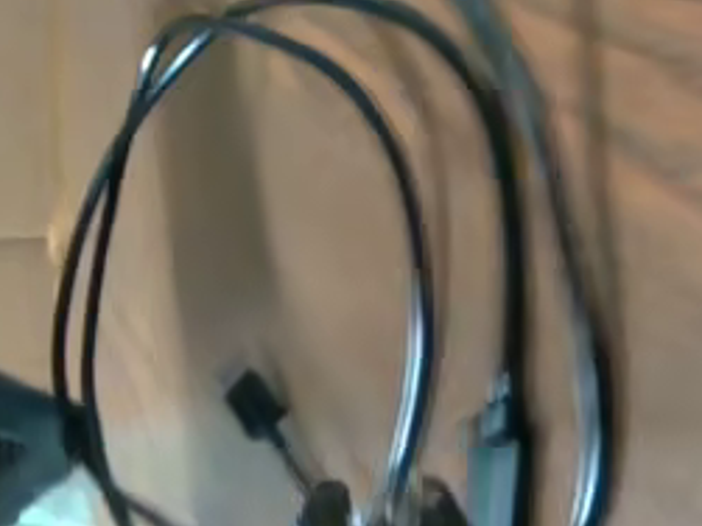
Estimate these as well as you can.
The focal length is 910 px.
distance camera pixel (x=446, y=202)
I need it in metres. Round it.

~0.20 metres

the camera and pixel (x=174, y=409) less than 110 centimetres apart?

yes

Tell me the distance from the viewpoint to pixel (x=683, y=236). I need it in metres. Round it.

~0.14 metres

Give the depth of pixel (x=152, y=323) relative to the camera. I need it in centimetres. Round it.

~49 centimetres

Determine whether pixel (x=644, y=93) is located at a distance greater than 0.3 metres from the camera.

no

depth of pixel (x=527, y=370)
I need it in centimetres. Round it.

~18 centimetres

